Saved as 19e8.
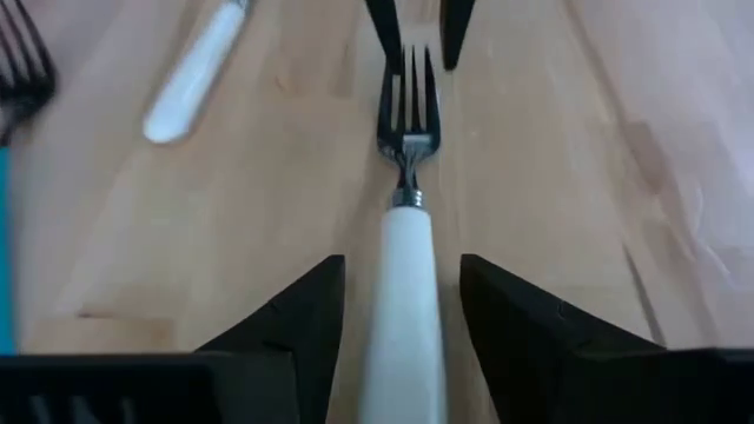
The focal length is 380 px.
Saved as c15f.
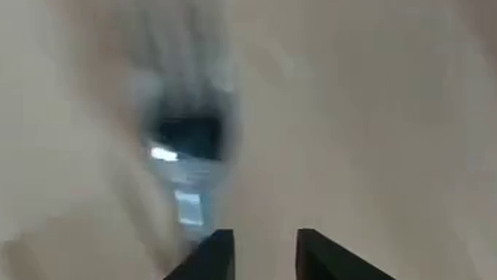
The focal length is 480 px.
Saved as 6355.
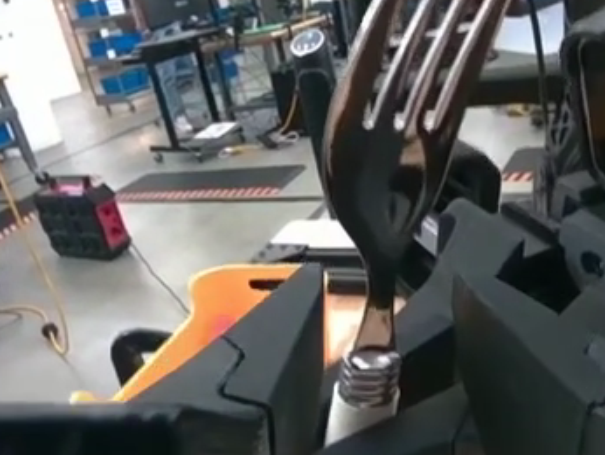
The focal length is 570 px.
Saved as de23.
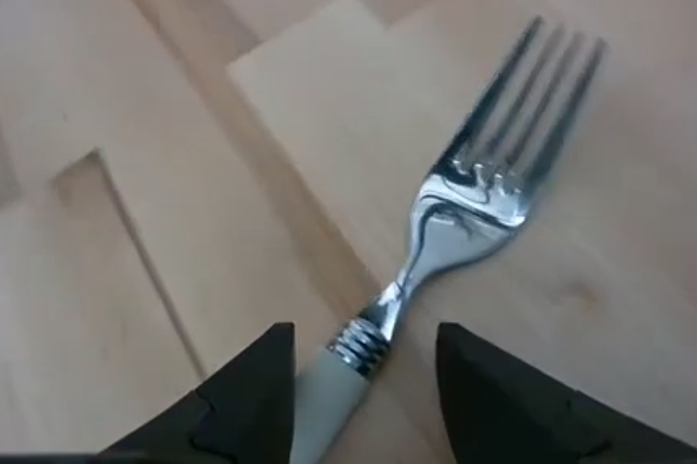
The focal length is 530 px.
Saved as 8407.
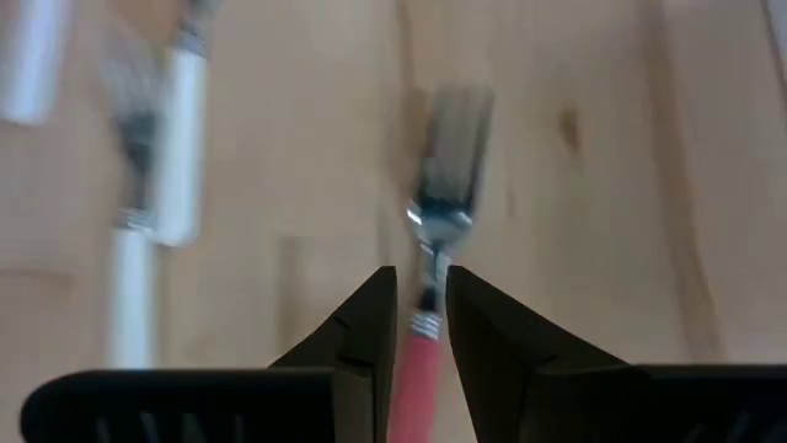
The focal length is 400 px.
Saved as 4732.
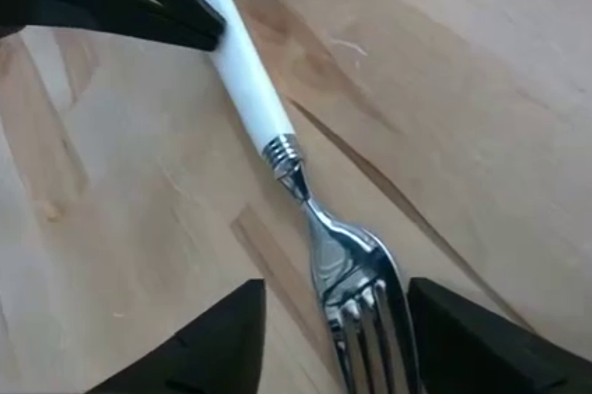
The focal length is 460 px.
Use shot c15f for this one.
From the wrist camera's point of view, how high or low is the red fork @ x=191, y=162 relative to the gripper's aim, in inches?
up 0.3 inches
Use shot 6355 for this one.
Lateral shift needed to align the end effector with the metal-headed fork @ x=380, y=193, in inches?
left 0.1 inches
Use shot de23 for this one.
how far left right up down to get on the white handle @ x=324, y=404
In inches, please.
left 0.4 inches / down 0.3 inches
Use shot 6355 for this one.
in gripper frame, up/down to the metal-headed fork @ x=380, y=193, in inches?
up 0.8 inches
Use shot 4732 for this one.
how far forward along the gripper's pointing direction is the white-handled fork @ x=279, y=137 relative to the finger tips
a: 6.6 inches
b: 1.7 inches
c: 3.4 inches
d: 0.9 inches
b
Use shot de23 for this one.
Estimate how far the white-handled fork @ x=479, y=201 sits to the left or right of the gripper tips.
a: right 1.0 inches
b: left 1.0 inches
a
